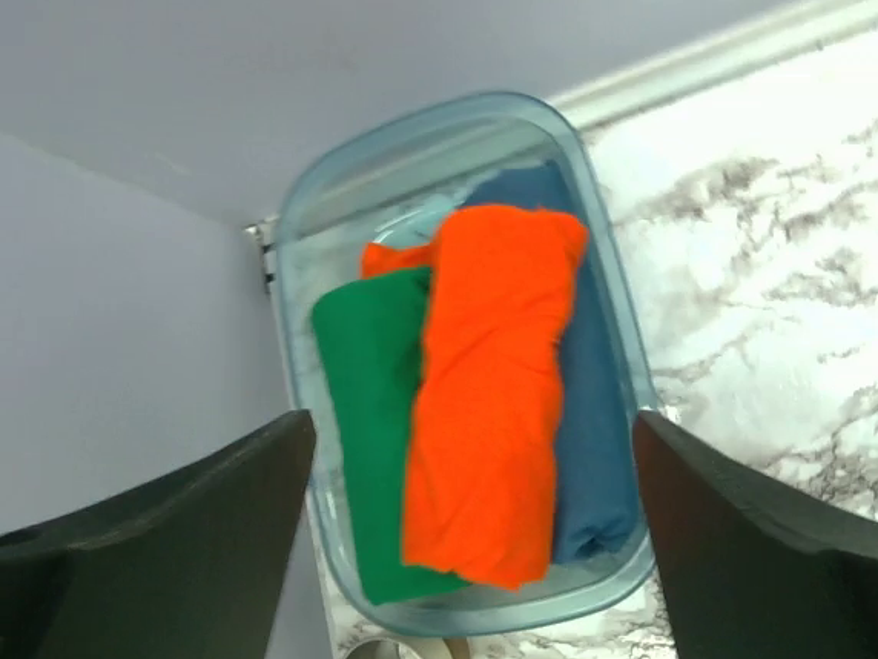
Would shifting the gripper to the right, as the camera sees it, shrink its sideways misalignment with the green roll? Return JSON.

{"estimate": "no"}

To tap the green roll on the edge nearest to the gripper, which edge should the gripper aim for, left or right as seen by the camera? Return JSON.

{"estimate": "right"}

